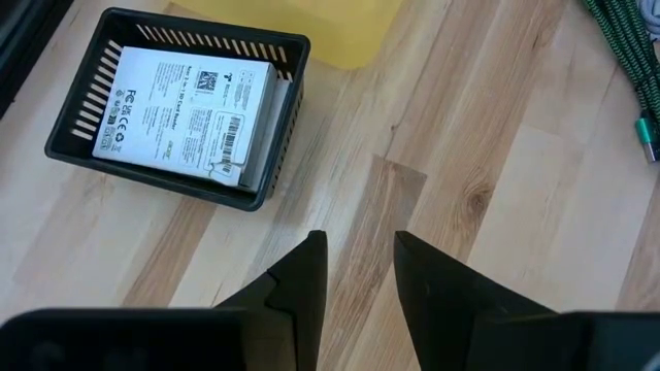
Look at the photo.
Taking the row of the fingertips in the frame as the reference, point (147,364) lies below it.
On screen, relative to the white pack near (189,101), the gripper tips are lower.
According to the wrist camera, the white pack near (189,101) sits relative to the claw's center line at 3.4 cm up.
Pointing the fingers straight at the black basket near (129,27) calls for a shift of 15.7 cm to the left and 8.4 cm up.
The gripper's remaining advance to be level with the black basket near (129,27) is 16.6 cm.
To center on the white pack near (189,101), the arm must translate left.
